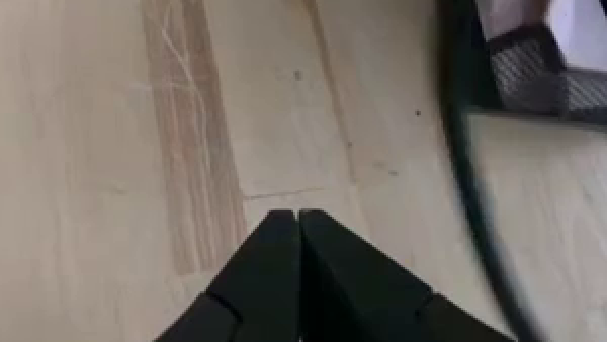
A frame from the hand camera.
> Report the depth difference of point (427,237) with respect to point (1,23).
~6.7 cm
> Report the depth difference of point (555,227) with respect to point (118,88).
~9.1 cm
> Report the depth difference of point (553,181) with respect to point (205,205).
~9.3 cm
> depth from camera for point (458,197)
~27.6 cm
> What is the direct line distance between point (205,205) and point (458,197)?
~11.1 cm
